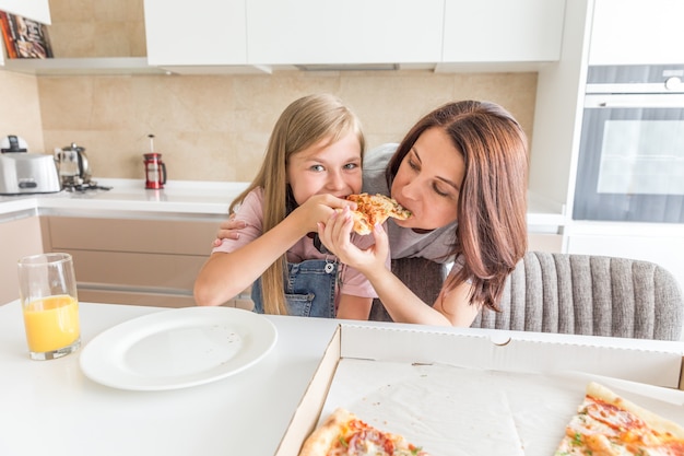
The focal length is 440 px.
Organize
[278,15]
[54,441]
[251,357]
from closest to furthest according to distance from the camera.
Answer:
[54,441] → [251,357] → [278,15]

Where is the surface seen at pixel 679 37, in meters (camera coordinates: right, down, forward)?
(1.29, -0.73, 1.67)

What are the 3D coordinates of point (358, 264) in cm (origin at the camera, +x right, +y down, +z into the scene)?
(4, 8, 91)

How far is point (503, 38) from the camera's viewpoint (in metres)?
1.93

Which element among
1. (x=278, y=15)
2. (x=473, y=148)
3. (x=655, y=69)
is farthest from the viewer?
(x=278, y=15)

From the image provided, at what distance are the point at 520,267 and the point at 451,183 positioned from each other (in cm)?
44

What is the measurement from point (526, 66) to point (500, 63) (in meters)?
0.19

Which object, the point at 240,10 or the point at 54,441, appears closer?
the point at 54,441

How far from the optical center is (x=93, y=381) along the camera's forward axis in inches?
23.0

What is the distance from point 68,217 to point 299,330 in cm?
195

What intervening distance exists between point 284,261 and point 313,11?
1.38m

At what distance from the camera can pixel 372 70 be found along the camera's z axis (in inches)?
94.0

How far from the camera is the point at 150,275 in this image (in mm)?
2205

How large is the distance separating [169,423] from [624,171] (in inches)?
76.7

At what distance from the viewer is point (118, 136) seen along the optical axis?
8.80ft

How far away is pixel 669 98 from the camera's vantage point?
171 cm

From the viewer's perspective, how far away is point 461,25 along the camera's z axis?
1931 millimetres

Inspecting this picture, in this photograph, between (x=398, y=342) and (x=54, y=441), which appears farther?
(x=398, y=342)

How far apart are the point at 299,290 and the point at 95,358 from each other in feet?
1.90

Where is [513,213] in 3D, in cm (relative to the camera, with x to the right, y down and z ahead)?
(37, -3, 93)

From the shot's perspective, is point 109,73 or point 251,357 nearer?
point 251,357

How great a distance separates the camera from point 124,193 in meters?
2.45

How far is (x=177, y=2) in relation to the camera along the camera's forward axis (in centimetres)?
207
